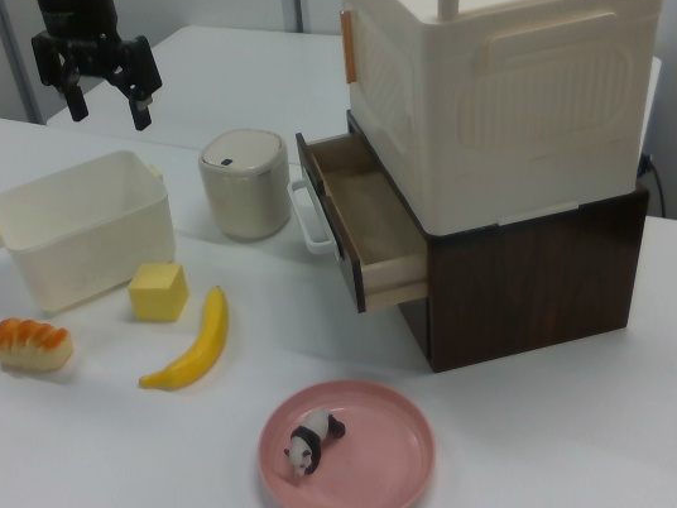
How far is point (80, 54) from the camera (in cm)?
82.5
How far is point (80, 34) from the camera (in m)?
0.78
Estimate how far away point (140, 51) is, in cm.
79.7
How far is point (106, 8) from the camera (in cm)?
78.9
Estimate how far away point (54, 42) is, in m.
0.84
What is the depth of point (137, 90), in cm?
82.2
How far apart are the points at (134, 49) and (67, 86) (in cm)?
11.8
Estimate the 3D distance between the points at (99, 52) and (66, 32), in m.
0.04
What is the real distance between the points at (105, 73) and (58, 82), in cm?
8.1
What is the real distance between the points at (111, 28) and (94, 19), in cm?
2.4
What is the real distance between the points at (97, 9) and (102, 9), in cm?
0.7
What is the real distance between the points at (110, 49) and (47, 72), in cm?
10.6
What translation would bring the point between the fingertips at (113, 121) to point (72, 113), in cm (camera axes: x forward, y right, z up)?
0.6, -4.8, 1.1
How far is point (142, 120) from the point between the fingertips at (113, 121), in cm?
5.2
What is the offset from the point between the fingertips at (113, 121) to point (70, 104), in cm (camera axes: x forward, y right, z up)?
0.0, -4.9, 2.0
